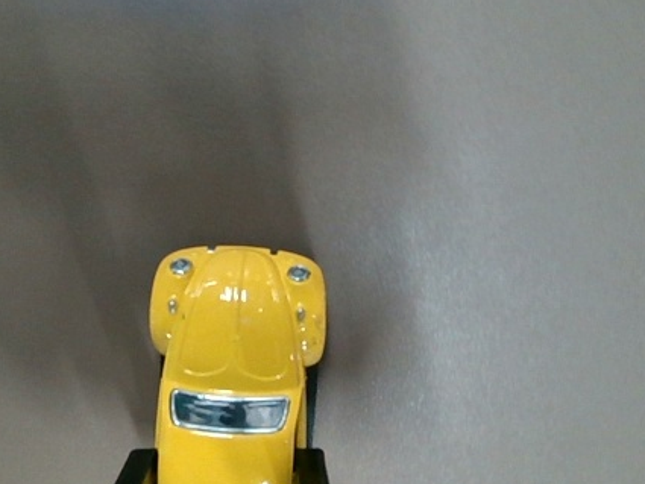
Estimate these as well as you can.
Camera-to-point at 249,202 range? Roughly 157 mm
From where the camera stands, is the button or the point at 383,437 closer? I can't find the button in this picture.
